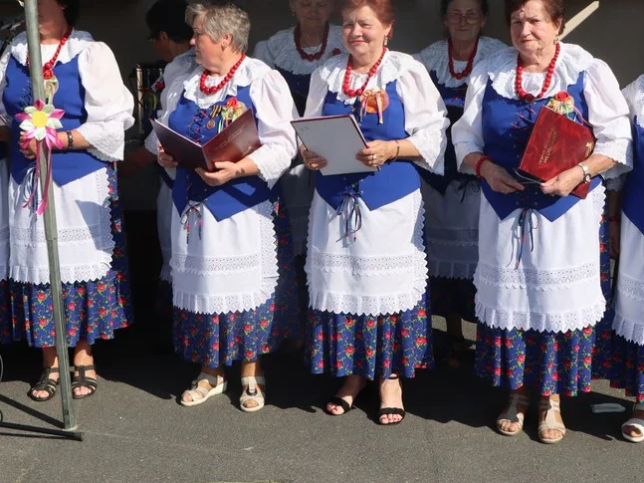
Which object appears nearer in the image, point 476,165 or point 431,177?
point 476,165

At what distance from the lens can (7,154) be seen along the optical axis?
171 inches

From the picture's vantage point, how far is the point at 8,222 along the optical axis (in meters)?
4.34

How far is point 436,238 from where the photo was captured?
15.1 ft

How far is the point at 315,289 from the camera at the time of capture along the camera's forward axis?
160 inches

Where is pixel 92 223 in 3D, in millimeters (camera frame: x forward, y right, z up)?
(4263, -1072, 83)

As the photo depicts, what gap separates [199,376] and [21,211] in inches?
45.3

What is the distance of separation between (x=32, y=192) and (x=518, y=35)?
88.2 inches

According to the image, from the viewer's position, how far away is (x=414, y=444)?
3920 millimetres

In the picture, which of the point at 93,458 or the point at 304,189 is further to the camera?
the point at 304,189

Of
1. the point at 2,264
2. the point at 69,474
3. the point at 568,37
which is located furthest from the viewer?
the point at 568,37

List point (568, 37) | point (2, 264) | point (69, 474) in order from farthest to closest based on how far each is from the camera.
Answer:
point (568, 37) → point (2, 264) → point (69, 474)

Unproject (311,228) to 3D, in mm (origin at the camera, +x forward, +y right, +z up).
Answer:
(4090, -49, 58)

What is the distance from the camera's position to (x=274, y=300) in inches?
168

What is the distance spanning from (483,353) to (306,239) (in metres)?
1.26

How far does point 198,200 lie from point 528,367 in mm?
1590

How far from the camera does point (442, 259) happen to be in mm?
4624

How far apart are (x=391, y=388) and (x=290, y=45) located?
1.88m

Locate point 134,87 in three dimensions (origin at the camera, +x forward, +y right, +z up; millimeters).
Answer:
(6216, -1275, 1051)

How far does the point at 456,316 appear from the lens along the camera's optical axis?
485 centimetres

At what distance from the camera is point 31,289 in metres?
4.29

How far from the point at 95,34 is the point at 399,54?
441 cm

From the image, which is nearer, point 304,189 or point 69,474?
point 69,474
